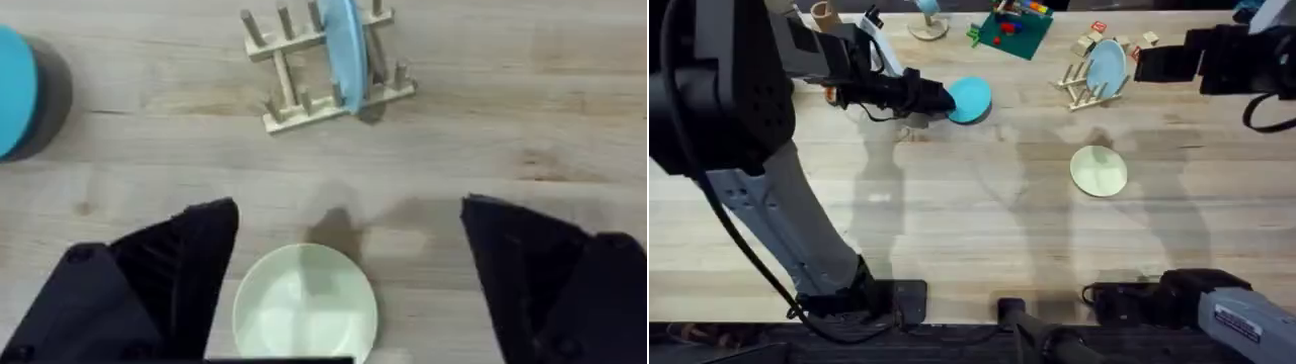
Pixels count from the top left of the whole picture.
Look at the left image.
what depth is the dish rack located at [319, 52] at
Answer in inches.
about 16.8 inches
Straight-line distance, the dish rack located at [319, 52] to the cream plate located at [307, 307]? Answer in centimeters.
about 21.5 centimeters
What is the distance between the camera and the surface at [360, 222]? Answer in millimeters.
about 405 millimeters
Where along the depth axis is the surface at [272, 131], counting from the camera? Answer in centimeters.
about 40.7 centimeters
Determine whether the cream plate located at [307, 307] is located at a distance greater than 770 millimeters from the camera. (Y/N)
N
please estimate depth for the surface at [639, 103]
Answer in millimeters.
about 398 millimeters
